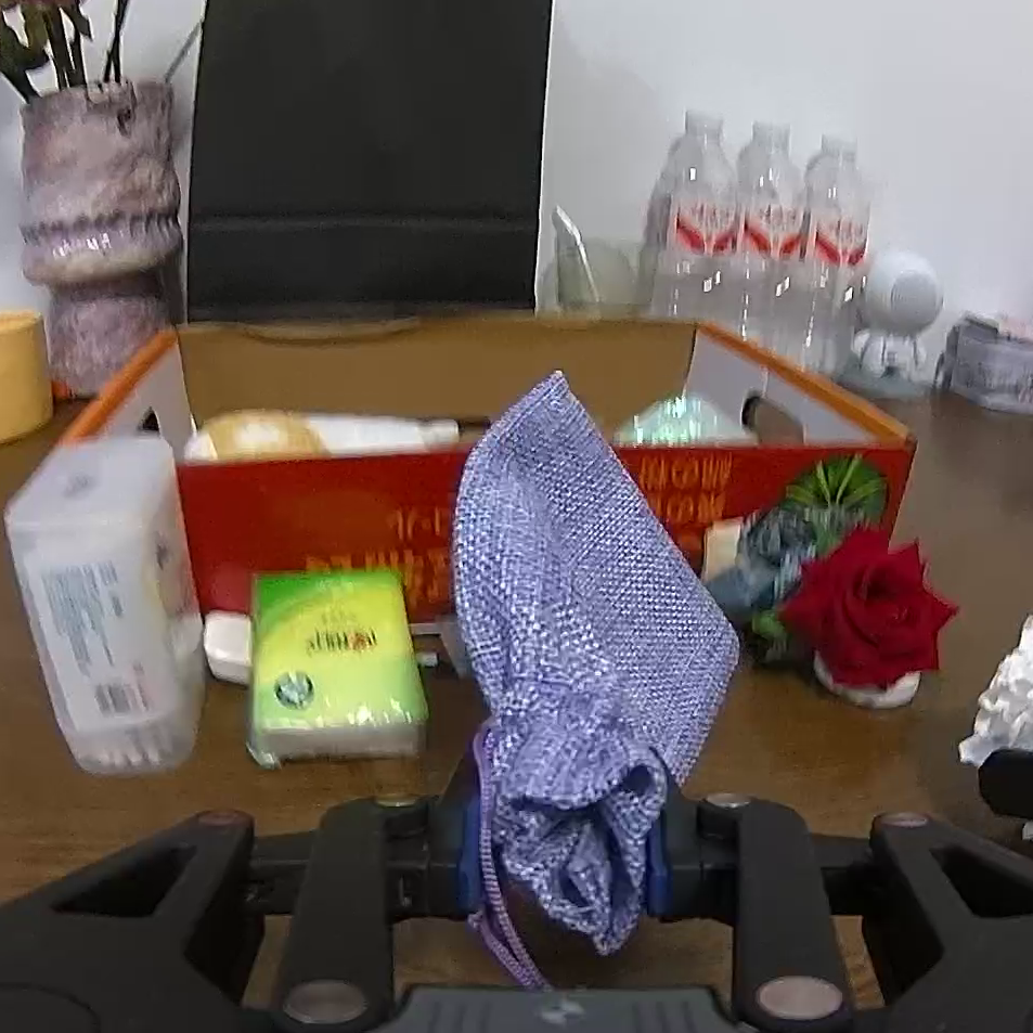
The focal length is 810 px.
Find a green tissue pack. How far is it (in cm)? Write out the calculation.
Position in the image: (332, 654)
Edges: (250, 672), (418, 660)
Apparent size = sqrt((418 - 250)^2 + (672 - 660)^2) = 168 px
Actual size: about 5.0 cm
Depth = focal length * actual size / apparent size = 810 * 5.0 / 168 = 24.1 cm
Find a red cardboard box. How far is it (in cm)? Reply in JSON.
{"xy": [885, 431], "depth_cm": 32.2}
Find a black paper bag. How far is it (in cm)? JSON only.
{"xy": [370, 133], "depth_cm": 49.0}
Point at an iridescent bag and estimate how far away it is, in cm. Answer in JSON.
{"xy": [679, 421], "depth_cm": 35.5}
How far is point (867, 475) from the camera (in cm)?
30.5
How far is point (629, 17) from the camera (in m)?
0.566
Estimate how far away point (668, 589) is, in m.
0.209
